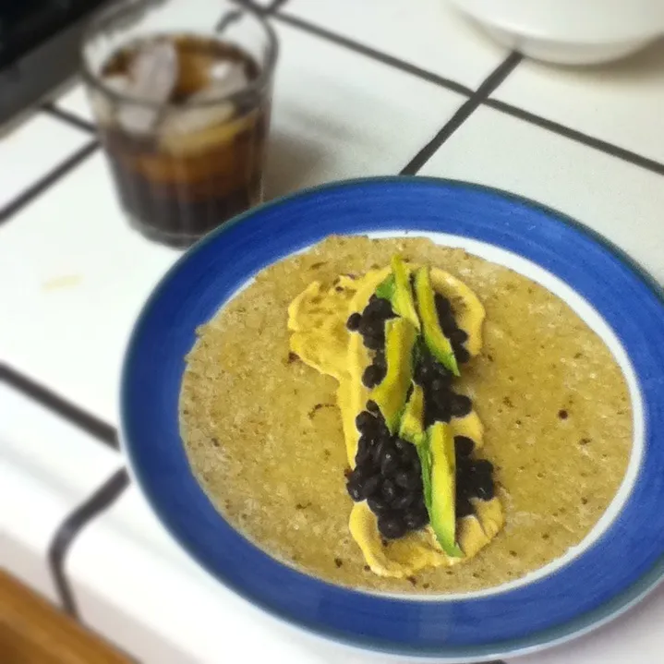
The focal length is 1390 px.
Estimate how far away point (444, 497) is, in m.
0.59
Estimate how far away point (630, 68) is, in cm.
82.7
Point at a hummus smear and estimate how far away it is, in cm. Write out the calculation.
Position in the image: (352, 398)
Endpoints: (344, 276), (438, 564)
Apparent size = sqrt((438 - 344)^2 + (564 - 276)^2) = 303 px
Real size: about 14.1 cm
Distance = focal length * real size / apparent size = 1390 * 14.1 / 303 = 64.7 cm
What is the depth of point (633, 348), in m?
0.64
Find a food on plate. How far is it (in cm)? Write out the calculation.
Position in the image: (405, 417)
Endpoints: (184, 384), (627, 451)
Apparent size = sqrt((627 - 184)^2 + (451 - 384)^2) = 448 px
Real size: about 20.1 cm
Distance = focal length * real size / apparent size = 1390 * 20.1 / 448 = 62.4 cm
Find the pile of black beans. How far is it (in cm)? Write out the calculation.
Position in the image: (400, 456)
Endpoints: (387, 301), (413, 528)
Apparent size = sqrt((413 - 387)^2 + (528 - 301)^2) = 228 px
Real size: about 9.9 cm
Distance = focal length * real size / apparent size = 1390 * 9.9 / 228 = 60.4 cm
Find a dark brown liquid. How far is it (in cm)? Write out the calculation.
Position in the image: (195, 156)
Endpoints: (167, 241), (219, 43)
Apparent size = sqrt((219 - 167)^2 + (241 - 43)^2) = 205 px
Real size: about 9.9 cm
Distance = focal length * real size / apparent size = 1390 * 9.9 / 205 = 67.1 cm
